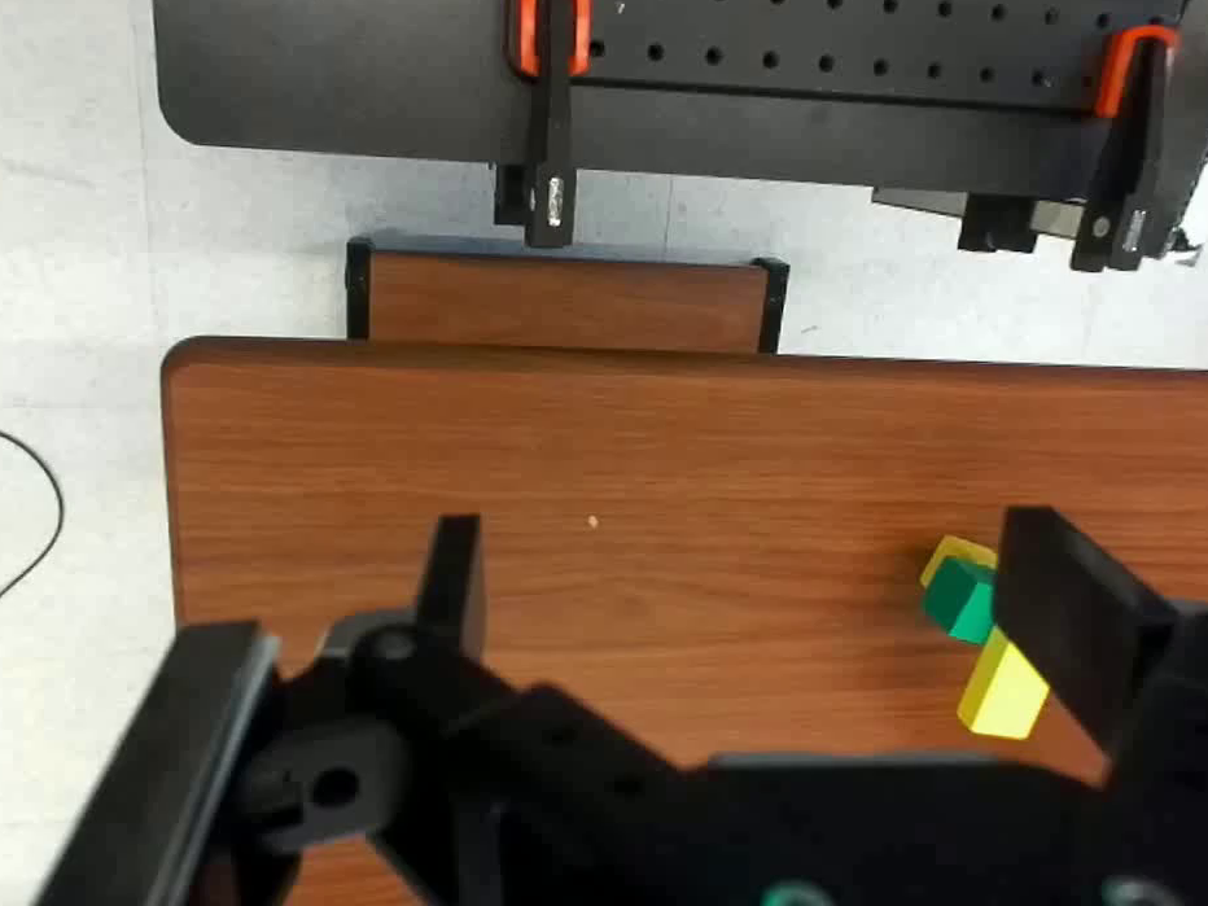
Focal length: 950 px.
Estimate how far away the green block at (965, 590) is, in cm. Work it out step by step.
Actual size: about 3.5 cm
Edges: (951, 635), (974, 564)
Apparent size = sqrt((974 - 951)^2 + (635 - 564)^2) = 75 px
Depth = focal length * actual size / apparent size = 950 * 3.5 / 75 = 44.3 cm
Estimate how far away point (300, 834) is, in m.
0.111
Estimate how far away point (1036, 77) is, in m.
0.435
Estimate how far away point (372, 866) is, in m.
0.504
